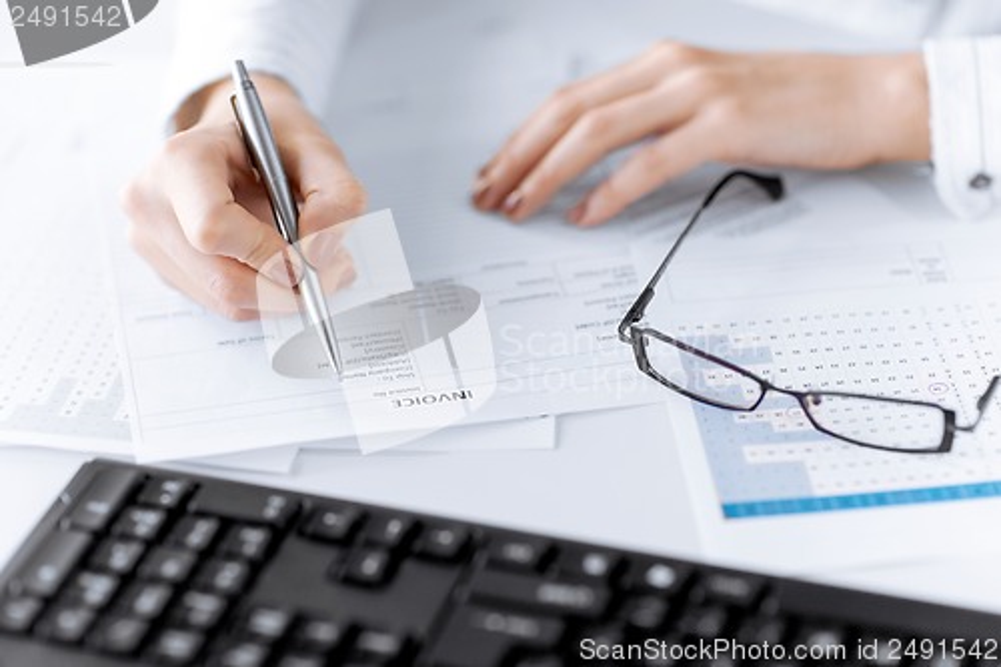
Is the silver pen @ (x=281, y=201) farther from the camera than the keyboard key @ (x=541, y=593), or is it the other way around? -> The silver pen.
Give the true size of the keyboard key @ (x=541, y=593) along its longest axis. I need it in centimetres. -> Approximately 4.0 centimetres.
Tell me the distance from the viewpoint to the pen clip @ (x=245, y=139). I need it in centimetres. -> Approximately 69.8 centimetres.
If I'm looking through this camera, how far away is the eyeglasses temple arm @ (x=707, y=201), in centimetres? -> Approximately 73.6 centimetres.
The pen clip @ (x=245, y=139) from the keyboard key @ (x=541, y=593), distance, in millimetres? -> Approximately 243 millimetres.
